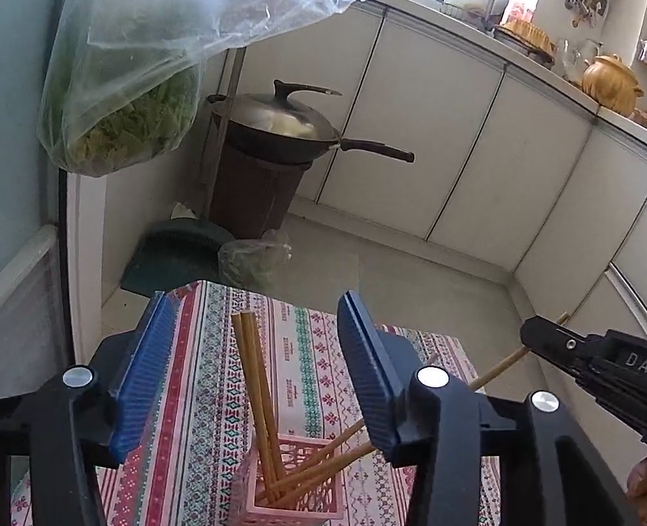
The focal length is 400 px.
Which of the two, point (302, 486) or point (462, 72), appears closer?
point (302, 486)

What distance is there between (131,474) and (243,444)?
0.126 meters

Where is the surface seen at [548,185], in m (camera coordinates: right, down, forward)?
(0.793, -0.232, 1.202)

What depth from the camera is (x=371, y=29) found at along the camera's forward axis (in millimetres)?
962

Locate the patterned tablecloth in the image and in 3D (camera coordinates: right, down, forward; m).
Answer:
(194, 427), at (-0.131, 0.184, 0.389)

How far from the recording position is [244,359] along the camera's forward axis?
28.8 centimetres

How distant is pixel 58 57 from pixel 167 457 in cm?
36.6

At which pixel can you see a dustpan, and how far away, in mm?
(175, 254), 916 mm

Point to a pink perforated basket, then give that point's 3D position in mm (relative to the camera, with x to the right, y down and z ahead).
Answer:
(290,498), at (-20, 206, 301)

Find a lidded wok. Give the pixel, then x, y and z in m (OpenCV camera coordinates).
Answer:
(277,122), at (-0.100, -0.315, 0.848)

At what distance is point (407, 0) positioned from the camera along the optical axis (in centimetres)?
90.2

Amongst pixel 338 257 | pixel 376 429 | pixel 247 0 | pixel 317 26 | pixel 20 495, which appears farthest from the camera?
pixel 338 257

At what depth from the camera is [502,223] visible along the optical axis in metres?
1.297

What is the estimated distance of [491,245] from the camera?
1350 millimetres

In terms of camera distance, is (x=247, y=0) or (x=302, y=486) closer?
(x=247, y=0)

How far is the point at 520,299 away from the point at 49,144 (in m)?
1.481

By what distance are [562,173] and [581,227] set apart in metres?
0.213

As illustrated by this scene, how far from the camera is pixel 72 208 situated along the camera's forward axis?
279 mm

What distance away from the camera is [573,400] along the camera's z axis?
92.3 cm

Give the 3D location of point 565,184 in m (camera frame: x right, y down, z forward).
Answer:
(0.866, -0.236, 1.194)

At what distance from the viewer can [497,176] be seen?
1.197 metres
